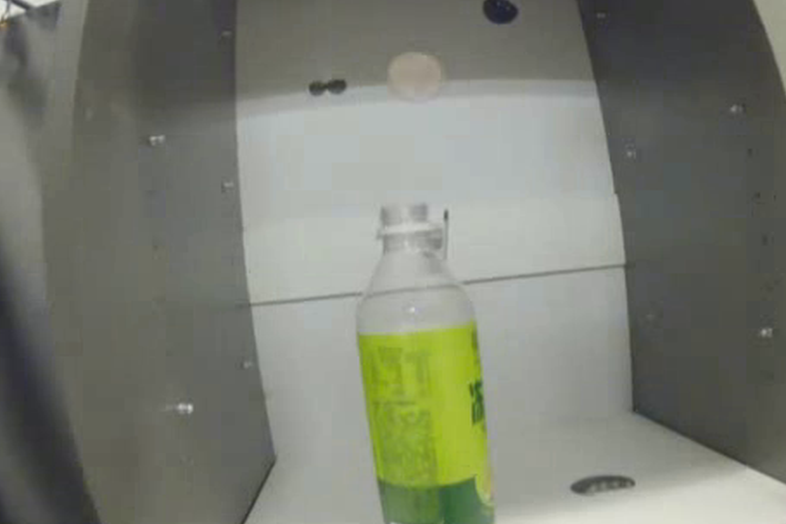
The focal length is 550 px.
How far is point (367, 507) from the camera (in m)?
0.392
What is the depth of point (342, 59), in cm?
52.6
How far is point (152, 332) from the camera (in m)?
0.274
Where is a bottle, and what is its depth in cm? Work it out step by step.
Pixel: (425, 436)
Opposite edges: (366, 393), (480, 379)
Size in the image = √((480 − 366)² + (393 − 379)²) = 115 px
True size ≈ 5.9 cm
Distance from the camera = focal length × true size / size in the image = 550 × 5.9 / 115 = 28.2 cm
